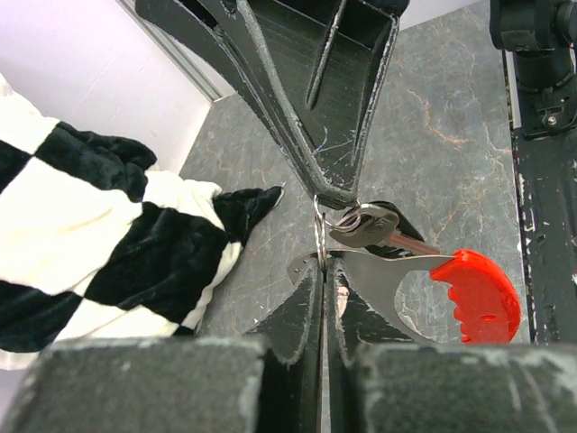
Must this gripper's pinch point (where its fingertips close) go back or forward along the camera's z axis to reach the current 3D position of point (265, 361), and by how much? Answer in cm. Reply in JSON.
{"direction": "back", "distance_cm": 11.2}

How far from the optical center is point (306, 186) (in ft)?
0.451

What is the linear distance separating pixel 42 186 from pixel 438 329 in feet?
1.634

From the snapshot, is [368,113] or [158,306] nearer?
[368,113]

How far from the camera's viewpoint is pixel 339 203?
0.134 m

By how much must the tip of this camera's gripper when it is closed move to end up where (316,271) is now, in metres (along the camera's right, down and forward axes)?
(-0.005, -0.001, -0.021)

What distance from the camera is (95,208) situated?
1.742ft

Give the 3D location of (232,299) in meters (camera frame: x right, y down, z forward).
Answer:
(-0.085, 0.127, 0.611)

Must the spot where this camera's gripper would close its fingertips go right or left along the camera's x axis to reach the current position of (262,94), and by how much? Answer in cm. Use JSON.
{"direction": "left", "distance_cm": 2.3}

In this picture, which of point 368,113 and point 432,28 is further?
point 432,28

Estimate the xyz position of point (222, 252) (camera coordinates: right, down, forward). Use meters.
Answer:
(-0.098, 0.054, 0.604)

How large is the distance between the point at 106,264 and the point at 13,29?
20.02 inches

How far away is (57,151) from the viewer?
1.781 feet

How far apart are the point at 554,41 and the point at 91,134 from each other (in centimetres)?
64.4

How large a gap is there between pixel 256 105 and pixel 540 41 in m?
0.421

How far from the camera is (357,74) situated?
5.99 inches

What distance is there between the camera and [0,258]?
1.584 ft

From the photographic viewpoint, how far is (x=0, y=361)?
565mm

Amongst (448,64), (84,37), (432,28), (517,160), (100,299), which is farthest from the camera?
(84,37)

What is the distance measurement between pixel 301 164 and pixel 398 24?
0.234 feet

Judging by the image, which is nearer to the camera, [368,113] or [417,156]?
[368,113]

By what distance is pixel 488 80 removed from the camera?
55.9 centimetres

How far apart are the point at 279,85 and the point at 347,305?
80mm

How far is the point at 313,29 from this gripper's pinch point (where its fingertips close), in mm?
93

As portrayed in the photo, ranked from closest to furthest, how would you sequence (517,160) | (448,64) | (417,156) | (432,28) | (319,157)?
(319,157), (517,160), (417,156), (448,64), (432,28)

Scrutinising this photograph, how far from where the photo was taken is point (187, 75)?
1.039 m

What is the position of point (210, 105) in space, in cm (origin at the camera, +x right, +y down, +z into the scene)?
(-21.1, -30.7, 110.2)
